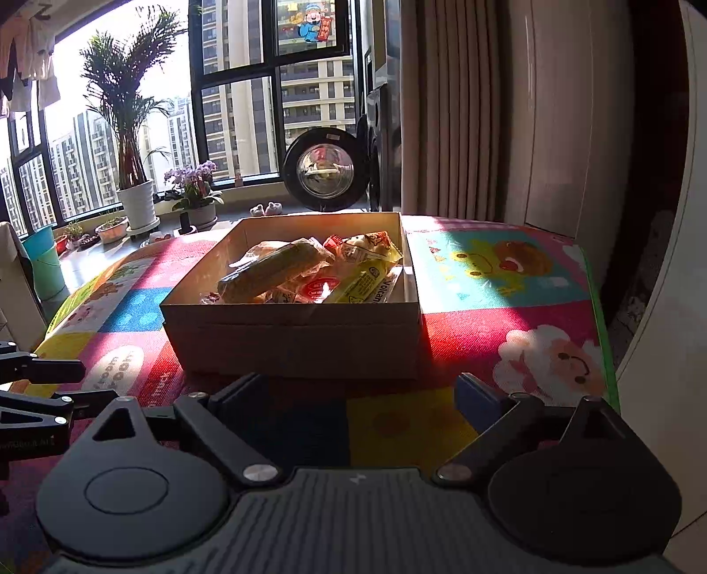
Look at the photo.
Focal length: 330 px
camera proximity the cardboard box @ (291,340) vs the long greenish roll @ (269,272): The cardboard box.
depth excess of the point at (181,77) over the yellow packet @ (363,282): 67.3 inches.
the point at (291,498) camera distance: 1.9 inches.
depth reading for the point at (419,376): 10.2 inches.
depth at the snack packets @ (309,274): 12.6 inches.
